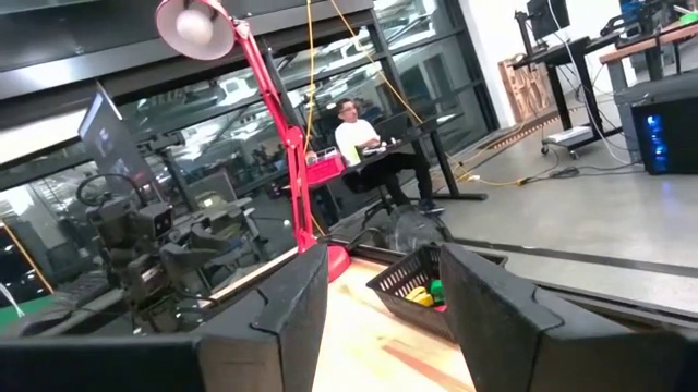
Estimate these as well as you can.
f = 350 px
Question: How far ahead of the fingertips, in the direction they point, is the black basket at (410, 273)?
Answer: Still 13.4in.

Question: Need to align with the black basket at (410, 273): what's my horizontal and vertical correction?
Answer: Needs 2.6in to the right and 9.0in down to point at the black basket at (410, 273).

